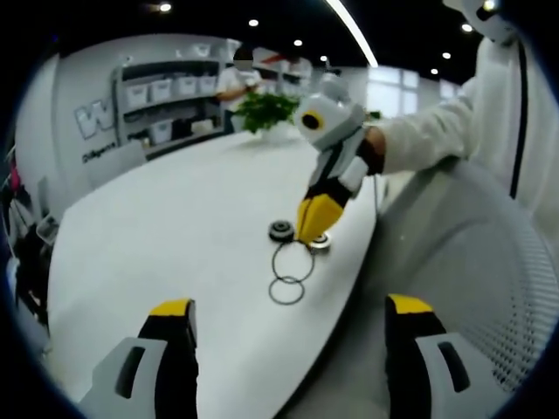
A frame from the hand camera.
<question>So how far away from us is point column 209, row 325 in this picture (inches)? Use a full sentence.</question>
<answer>Measured from the camera, point column 209, row 325 is 6.9 in away.</answer>
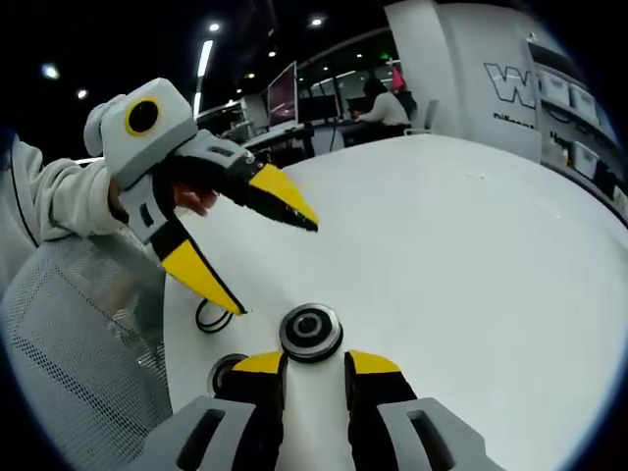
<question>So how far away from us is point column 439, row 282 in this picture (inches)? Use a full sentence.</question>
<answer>Measured from the camera, point column 439, row 282 is 6.2 in away.</answer>
